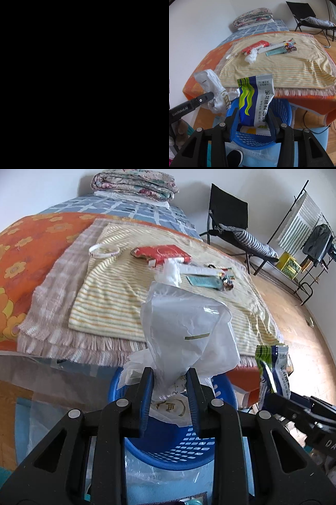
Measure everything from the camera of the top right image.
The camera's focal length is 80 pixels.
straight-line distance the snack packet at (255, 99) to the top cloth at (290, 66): 221 millimetres
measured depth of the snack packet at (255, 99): 115 millimetres
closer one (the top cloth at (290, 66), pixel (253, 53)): the top cloth at (290, 66)
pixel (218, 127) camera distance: 66 millimetres
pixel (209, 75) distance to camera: 150 millimetres
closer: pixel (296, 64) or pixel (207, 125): pixel (296, 64)
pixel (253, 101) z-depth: 114 millimetres
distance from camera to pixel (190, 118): 637 millimetres
